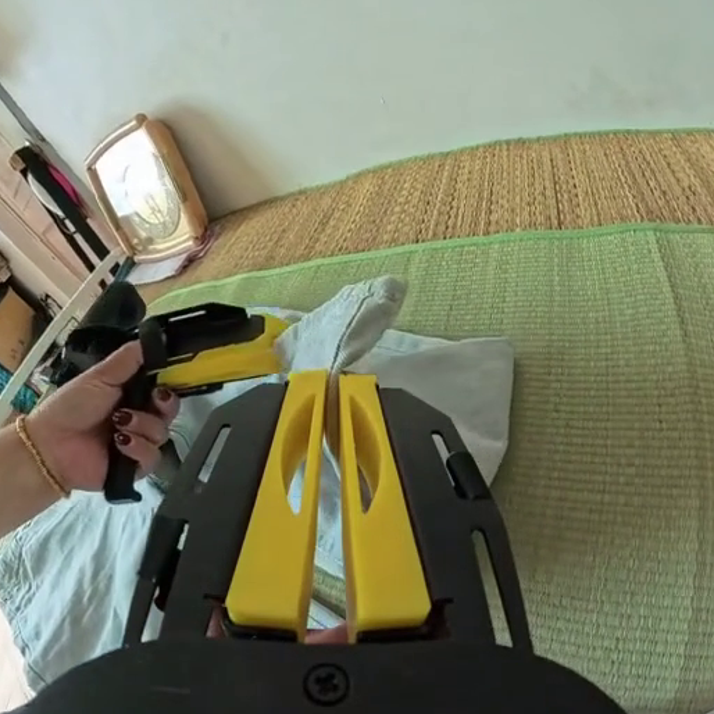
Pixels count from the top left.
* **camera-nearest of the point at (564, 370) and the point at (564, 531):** point at (564, 531)
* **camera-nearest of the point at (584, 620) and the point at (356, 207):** point at (584, 620)
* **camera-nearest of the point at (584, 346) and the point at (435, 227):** point at (584, 346)
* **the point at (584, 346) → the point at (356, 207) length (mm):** 365
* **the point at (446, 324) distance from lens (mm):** 319
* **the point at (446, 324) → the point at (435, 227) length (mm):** 148
